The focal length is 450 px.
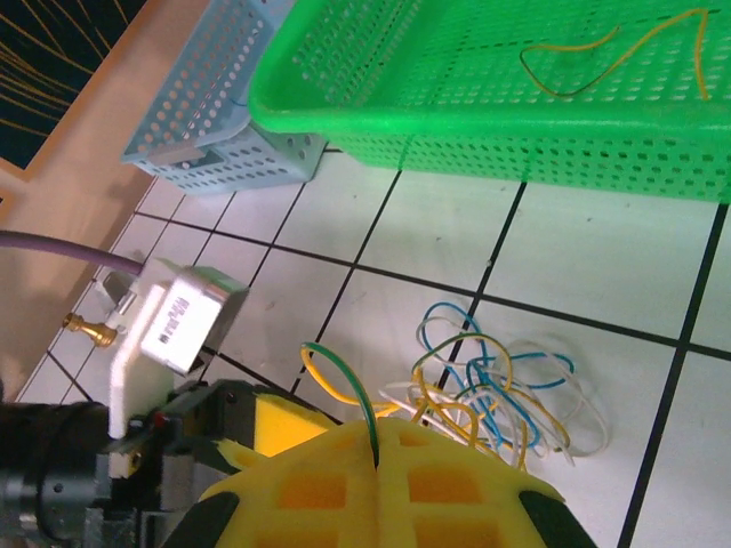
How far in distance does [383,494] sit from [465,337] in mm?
195

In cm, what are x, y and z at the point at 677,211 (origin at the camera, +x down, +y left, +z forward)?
(-3.3, -15.3, 21.8)

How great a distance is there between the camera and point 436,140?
24.5cm

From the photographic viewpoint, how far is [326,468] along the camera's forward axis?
71mm

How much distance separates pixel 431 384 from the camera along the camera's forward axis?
0.820 feet

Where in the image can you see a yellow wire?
(618,63)

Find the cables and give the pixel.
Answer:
(497, 388)

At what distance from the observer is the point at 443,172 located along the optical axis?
0.301 m

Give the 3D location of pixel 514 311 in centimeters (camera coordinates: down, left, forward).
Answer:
(1.7, -8.0, 24.2)

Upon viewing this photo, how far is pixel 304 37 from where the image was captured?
0.335 metres

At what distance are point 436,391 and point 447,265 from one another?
3.14 inches

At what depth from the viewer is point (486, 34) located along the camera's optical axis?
34.9 cm

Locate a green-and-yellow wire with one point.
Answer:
(345, 369)

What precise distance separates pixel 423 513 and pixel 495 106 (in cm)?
16.3

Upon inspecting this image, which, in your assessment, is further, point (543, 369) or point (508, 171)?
point (508, 171)

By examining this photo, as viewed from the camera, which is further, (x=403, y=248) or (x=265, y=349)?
(x=265, y=349)

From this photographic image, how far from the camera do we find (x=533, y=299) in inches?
9.42

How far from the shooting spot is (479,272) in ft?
0.869

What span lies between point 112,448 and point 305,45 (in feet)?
0.972
